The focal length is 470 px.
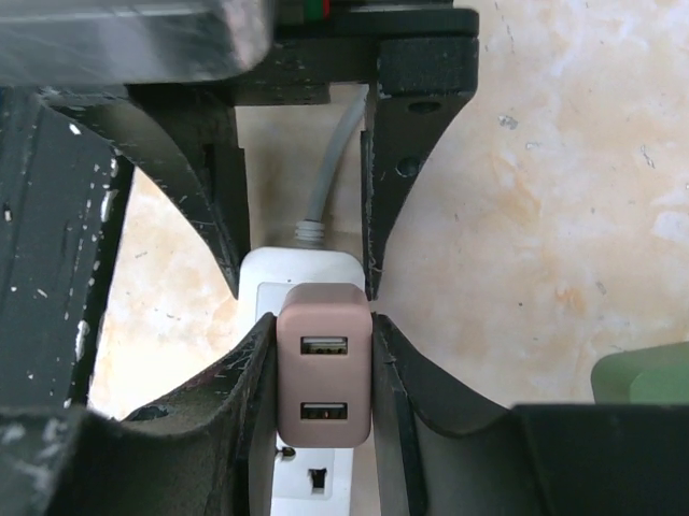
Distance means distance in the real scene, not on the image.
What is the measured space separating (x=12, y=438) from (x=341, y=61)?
0.102 m

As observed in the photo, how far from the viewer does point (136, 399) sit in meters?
0.215

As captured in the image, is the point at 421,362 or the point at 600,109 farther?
the point at 600,109

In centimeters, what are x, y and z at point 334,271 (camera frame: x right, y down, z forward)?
(-0.4, 0.5, 18.1)

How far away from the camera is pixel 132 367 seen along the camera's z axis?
0.215 m

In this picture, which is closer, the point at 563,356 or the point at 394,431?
the point at 394,431

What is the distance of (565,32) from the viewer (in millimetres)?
210

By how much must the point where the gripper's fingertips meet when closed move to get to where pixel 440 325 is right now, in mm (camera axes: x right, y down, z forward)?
(48, 9, 61)

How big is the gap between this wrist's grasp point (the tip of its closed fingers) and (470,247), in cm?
9.1

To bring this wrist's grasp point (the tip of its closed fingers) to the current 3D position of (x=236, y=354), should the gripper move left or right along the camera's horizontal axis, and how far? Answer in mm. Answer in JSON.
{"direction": "left", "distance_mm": 20}

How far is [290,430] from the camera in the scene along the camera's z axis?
0.406 ft

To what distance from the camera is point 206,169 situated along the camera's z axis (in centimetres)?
14.7

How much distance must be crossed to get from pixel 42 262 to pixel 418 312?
177 mm

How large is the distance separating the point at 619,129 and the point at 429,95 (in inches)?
6.02

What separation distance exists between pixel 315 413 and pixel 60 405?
0.156m

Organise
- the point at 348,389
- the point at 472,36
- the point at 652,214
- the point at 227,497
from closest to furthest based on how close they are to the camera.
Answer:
1. the point at 227,497
2. the point at 472,36
3. the point at 348,389
4. the point at 652,214

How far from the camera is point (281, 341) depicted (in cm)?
12.3

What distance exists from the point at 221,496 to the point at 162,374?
6.61 inches

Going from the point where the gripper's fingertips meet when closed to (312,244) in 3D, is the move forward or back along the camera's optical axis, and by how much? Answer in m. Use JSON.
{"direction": "forward", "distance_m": 0.052}

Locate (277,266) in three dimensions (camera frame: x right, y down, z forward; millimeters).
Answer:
(-26, 3, 181)

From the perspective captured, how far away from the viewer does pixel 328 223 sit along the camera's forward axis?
213 millimetres

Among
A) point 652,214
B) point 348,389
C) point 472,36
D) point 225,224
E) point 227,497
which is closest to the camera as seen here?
point 227,497

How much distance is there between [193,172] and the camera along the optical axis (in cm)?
13.8

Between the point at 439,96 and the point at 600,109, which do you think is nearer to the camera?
the point at 439,96

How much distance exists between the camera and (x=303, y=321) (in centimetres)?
12.2

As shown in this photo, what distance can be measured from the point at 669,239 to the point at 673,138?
4.5 centimetres

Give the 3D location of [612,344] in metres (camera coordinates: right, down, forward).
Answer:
(0.119, 0.039, 0.206)
